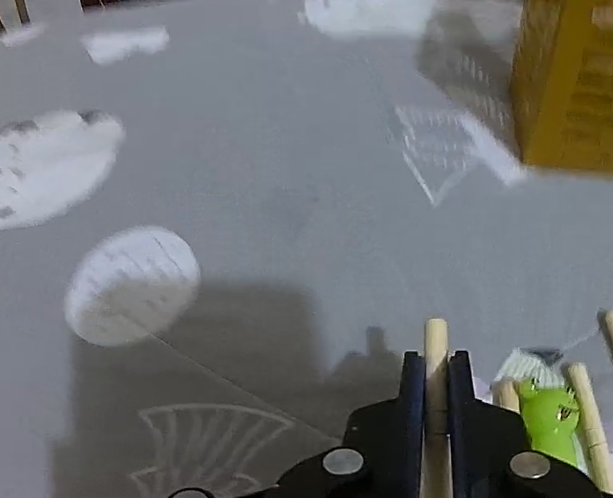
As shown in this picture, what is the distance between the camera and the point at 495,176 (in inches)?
8.25

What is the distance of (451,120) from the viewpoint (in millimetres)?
236

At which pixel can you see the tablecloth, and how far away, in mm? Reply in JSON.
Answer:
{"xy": [275, 185], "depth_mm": 222}

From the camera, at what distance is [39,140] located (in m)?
0.27

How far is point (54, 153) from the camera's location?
26.3cm

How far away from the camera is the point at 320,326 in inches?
6.92

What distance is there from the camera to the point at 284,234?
0.20 m

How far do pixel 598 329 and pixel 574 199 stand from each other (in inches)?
2.65

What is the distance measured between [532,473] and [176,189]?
20.0 centimetres

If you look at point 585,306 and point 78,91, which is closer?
point 585,306

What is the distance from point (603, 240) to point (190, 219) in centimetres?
17.8

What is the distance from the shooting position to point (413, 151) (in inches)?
8.84

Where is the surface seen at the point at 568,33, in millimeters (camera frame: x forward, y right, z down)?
(158, 96, -85)

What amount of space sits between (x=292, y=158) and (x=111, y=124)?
0.12 meters

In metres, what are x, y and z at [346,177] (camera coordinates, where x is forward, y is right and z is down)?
(0.218, 0.017, -0.031)

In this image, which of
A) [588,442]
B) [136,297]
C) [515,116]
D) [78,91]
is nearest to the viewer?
[588,442]

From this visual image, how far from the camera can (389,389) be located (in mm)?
158
